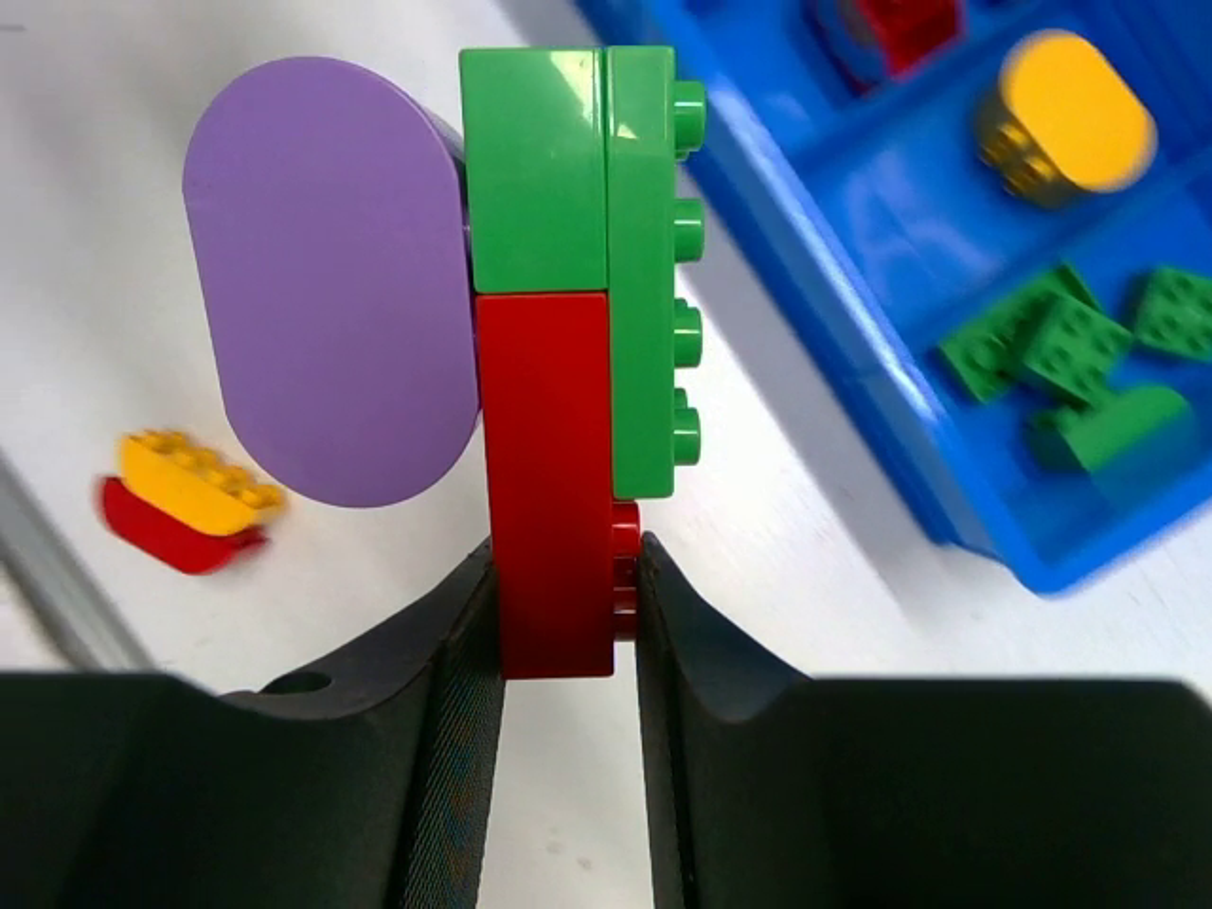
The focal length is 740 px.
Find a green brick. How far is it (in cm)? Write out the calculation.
Position in the image: (533, 99)
Opposite edges: (530, 49), (539, 290)
Size in pixels = sqrt((539 - 530)^2 + (290 - 49)^2) = 241 px
Physical size ≈ 3.1 cm
Depth = focal length * physical size / size in pixels = 740 * 3.1 / 241 = 9.5 cm
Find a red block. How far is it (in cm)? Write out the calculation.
Position in the image: (186, 550)
Opposite edges: (101, 508), (239, 556)
Size in pixels = sqrt((239 - 101)^2 + (556 - 508)^2) = 146 px
Physical size ≈ 6.0 cm
Depth = focal length * physical size / size in pixels = 740 * 6.0 / 146 = 30.4 cm
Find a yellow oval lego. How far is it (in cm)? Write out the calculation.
Position in the image: (1063, 89)
Opposite edges: (1022, 41), (1135, 181)
Size in pixels = sqrt((1135 - 1022)^2 + (181 - 41)^2) = 180 px
Physical size ≈ 6.8 cm
Depth = focal length * physical size / size in pixels = 740 * 6.8 / 180 = 28.0 cm
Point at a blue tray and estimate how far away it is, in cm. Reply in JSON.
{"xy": [868, 216], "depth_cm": 31.4}
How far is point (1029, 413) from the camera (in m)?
0.313
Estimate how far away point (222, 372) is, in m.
0.107
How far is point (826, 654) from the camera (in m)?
0.327
